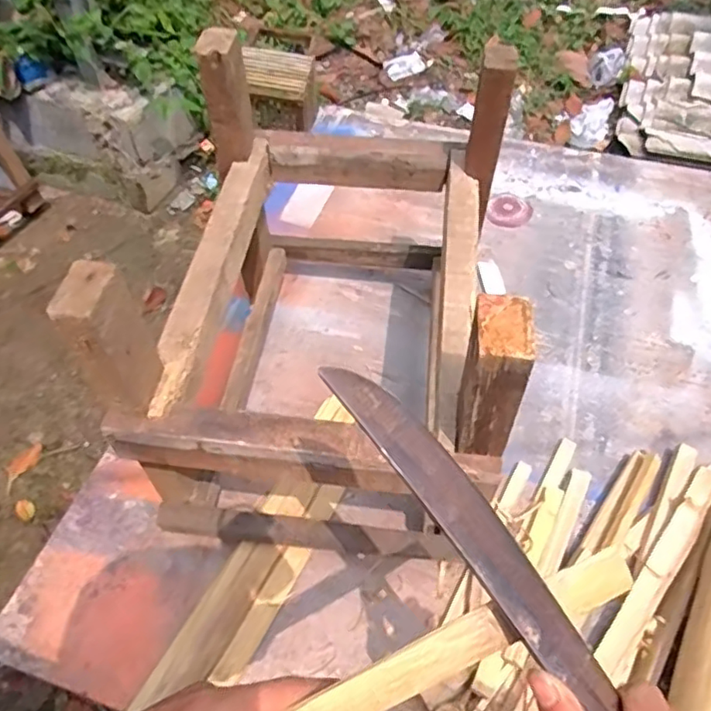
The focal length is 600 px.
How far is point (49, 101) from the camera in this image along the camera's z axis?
210.8 centimetres

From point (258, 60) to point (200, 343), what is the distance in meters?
1.876

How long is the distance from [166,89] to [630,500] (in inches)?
80.45

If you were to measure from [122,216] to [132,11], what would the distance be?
0.705m

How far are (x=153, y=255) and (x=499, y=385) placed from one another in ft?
6.389

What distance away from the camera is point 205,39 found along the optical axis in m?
0.686

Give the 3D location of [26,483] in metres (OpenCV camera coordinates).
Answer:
(-0.878, 0.342, 1.606)

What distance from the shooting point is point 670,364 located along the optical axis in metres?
0.937

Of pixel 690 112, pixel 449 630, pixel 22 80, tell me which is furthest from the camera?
pixel 690 112

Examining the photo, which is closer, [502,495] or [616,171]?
[502,495]

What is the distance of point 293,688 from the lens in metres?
0.325

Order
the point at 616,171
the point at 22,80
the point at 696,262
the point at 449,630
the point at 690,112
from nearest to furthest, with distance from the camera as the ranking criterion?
the point at 449,630
the point at 696,262
the point at 616,171
the point at 22,80
the point at 690,112

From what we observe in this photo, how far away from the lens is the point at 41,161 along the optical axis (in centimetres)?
230.7

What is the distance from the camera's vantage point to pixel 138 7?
83.05 inches

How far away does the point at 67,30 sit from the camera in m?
1.900

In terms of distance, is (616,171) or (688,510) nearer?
(688,510)

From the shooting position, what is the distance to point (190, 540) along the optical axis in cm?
77.1

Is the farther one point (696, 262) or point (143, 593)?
point (696, 262)

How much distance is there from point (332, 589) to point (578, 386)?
1.559ft

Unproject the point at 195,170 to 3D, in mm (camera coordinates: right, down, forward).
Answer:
(-608, -705, 2285)

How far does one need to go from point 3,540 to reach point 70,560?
0.948 metres

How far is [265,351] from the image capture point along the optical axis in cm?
94.7

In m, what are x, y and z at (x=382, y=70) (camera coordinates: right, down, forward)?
(0.113, -1.205, 2.545)
